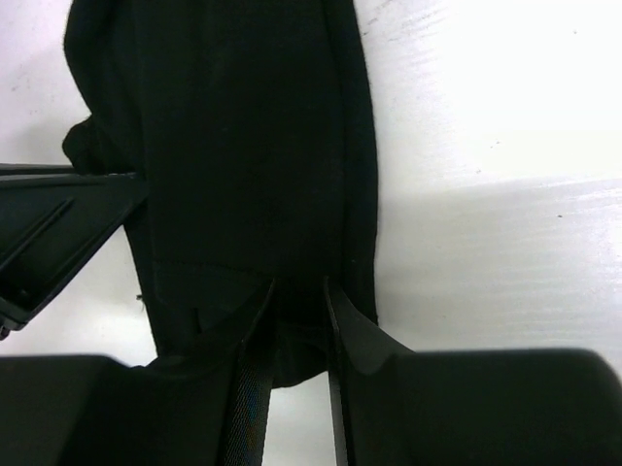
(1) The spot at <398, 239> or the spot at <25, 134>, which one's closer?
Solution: The closer one is the spot at <398, 239>.
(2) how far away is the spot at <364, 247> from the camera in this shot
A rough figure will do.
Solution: About 16 centimetres from the camera.
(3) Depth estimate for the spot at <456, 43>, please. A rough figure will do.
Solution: It's roughly 13 centimetres from the lens.
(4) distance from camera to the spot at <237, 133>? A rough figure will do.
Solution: Around 16 centimetres.
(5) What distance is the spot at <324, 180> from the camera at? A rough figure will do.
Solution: I'd say 15 centimetres.
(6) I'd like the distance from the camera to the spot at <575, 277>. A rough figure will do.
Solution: 13 centimetres from the camera.
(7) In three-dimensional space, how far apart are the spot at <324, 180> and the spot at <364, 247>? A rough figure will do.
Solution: Best guess: 3 centimetres.
